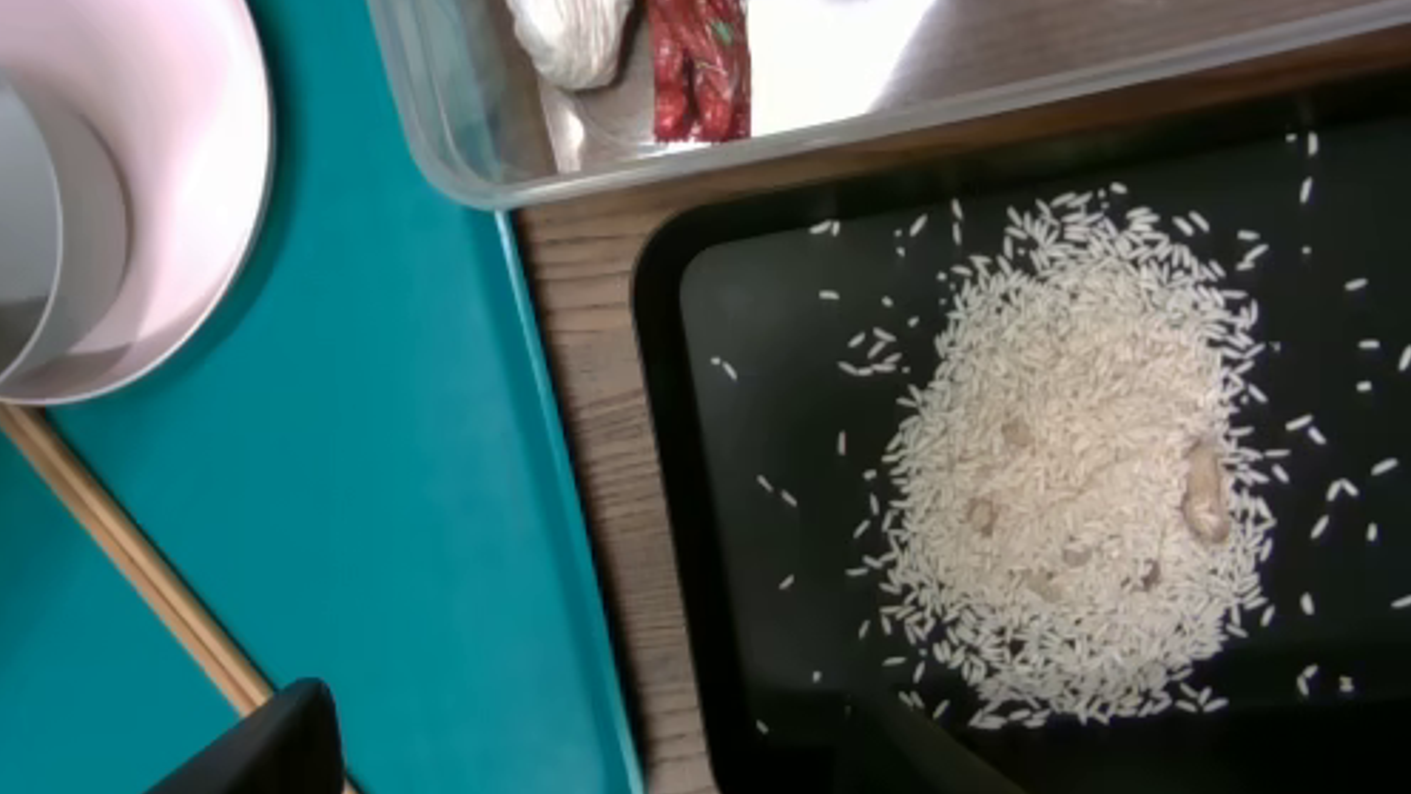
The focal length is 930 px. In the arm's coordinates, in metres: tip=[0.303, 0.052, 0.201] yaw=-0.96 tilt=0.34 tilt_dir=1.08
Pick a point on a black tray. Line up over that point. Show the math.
Black tray: at (1383, 749)
Going straight down, the gripper lands at: (691, 426)
Error right in the picture ≈ 0.200 m
Error up in the picture ≈ -0.086 m
Picture right, in the arm's axes = (cos(yaw), sin(yaw)) = (cos(-0.96), sin(-0.96)) = (0.574, -0.819)
Picture up, in the arm's axes = (-sin(yaw), cos(yaw)) = (0.819, 0.574)
Move = error right × picture right + error up × picture up = 0.200 × (0.574, -0.819) + (-0.086) × (0.819, 0.574) = (0.044, -0.213) m
Goal = tip + move = (0.303, 0.052) + (0.044, -0.213) = (0.347, -0.161) m
Length of the move = √(0.044² + (-0.213)²) = 0.217 m
Lined up before moving (within 0.02 m)? 0.217 ≥ 0.02, so no
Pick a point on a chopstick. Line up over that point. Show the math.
Chopstick: at (18, 422)
Going straight down, the gripper lands at: (691, 426)
Error right in the picture ≈ -0.245 m
Error up in the picture ≈ -0.006 m
Picture right, in the arm's axes = (cos(yaw), sin(yaw)) = (cos(-0.96), sin(-0.96)) = (0.574, -0.819)
Picture up, in the arm's axes = (-sin(yaw), cos(yaw)) = (0.819, 0.574)
Move = error right × picture right + error up × picture up = -0.245 × (0.574, -0.819) + (-0.006) × (0.819, 0.574) = (-0.146, 0.197) m
Goal = tip + move = (0.303, 0.052) + (-0.146, 0.197) = (0.157, 0.249) m
Length of the move = √((-0.146)² + 0.197²) = 0.245 m
Lined up before moving (within 0.02 m)? 0.245 ≥ 0.02, so no
